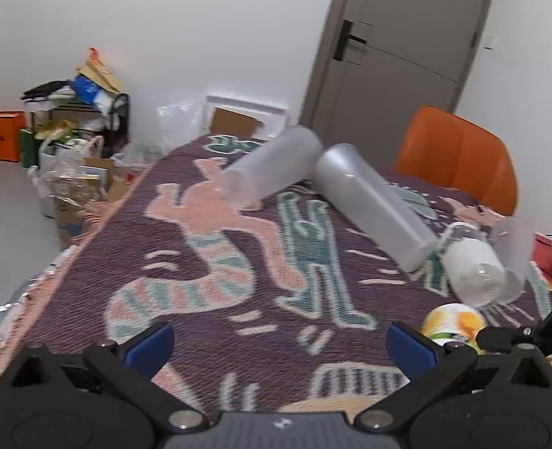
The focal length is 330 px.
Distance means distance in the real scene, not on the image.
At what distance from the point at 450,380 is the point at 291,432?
45 mm

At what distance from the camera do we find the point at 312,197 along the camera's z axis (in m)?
0.446

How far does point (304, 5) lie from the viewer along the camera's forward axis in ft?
4.508

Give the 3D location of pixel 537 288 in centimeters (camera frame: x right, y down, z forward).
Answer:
(41.6, 9.4, 38.8)

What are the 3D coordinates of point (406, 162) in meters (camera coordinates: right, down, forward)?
(0.336, -0.164, 0.788)

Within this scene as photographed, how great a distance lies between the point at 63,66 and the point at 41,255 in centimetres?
116.3

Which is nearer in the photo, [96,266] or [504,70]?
[96,266]

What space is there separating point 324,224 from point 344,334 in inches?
6.38

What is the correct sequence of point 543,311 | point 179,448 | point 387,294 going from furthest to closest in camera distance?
point 543,311 > point 387,294 > point 179,448

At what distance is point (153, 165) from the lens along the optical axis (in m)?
0.463

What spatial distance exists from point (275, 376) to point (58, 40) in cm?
212.7

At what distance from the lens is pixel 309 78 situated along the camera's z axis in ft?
5.196

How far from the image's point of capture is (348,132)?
1726mm

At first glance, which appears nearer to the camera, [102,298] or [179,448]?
[179,448]

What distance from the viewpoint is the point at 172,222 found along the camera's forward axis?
33.5cm

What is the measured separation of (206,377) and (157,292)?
8.9 centimetres

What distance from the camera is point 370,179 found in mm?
394

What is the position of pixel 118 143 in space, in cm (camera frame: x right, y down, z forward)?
(-87.5, -46.4, 163.0)

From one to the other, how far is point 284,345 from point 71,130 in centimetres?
174.6

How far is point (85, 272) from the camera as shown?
25.2 cm

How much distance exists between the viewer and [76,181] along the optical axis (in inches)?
39.96

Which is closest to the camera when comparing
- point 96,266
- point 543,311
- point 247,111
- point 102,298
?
point 102,298

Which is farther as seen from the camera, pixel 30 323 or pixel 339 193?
pixel 339 193
